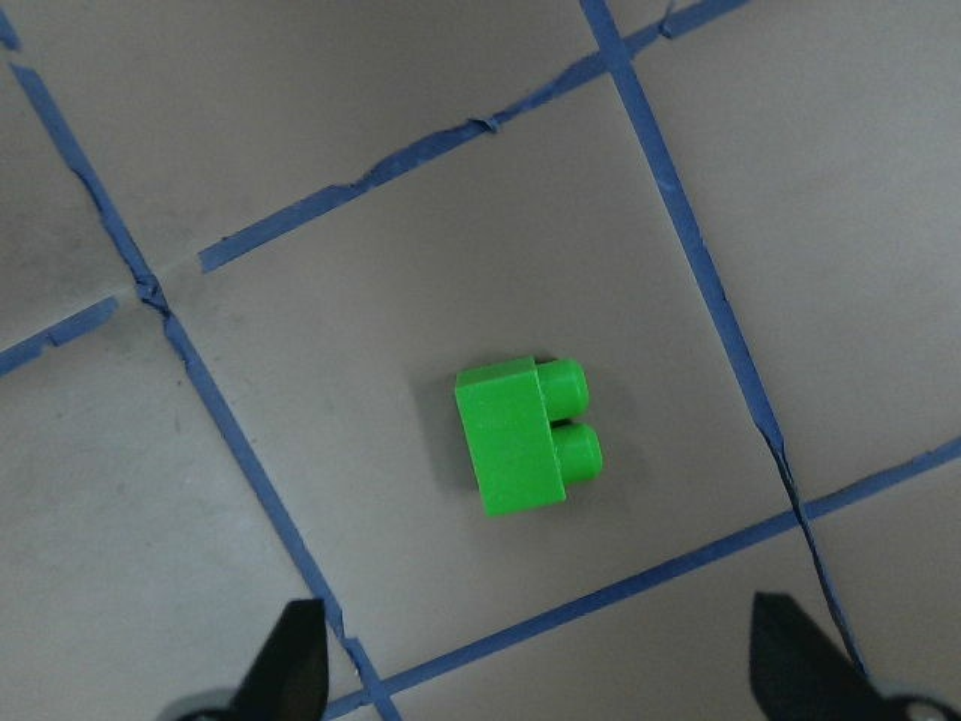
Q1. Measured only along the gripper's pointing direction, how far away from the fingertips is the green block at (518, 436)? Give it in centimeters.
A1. Roughly 15 cm ahead of the tips.

